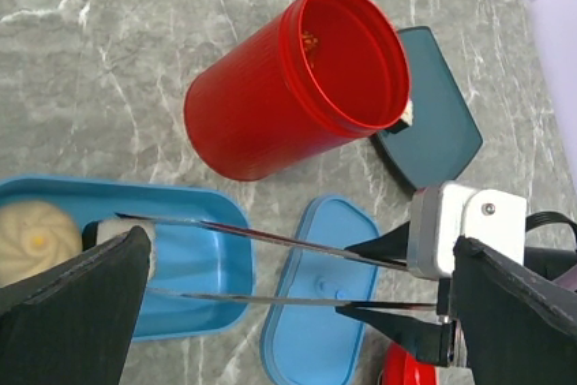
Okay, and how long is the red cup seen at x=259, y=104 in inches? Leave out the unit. 7
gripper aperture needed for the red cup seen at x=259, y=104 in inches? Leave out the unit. 4
